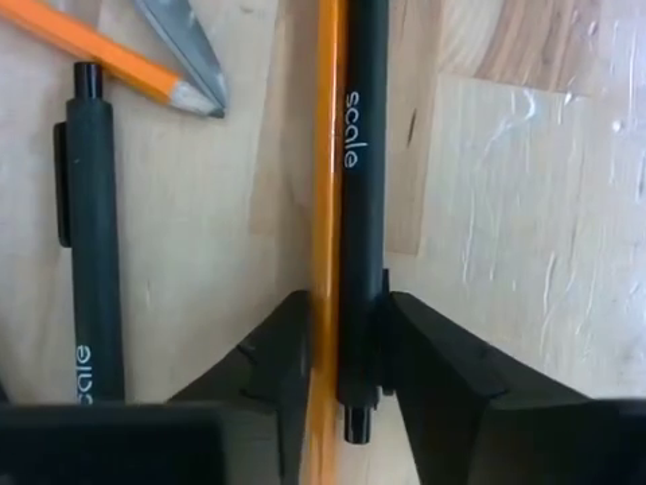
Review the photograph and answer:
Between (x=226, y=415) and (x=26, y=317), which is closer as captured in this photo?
(x=226, y=415)

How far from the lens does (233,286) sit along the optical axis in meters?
0.091

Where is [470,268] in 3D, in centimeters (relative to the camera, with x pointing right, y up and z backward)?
(3.1, -0.5, -9.2)

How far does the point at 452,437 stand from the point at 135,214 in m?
0.072

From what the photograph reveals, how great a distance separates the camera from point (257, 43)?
0.087m

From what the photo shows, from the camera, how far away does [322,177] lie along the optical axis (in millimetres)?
87

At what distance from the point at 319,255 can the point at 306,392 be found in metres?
0.028

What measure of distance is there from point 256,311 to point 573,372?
0.230ft

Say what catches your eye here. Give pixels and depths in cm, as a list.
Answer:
- dark pen (362, 202): 8.5 cm
- orange pencil (326, 160): 8.6 cm

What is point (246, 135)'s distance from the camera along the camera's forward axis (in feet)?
0.288

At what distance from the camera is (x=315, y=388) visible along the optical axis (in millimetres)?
89

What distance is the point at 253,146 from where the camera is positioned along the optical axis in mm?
88

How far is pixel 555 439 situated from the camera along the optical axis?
0.148ft

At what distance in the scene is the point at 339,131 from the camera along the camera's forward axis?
0.086m

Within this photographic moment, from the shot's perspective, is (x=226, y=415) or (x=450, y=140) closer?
(x=226, y=415)

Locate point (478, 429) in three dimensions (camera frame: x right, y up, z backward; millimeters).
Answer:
(22, -26, -61)

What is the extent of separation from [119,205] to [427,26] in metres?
0.073
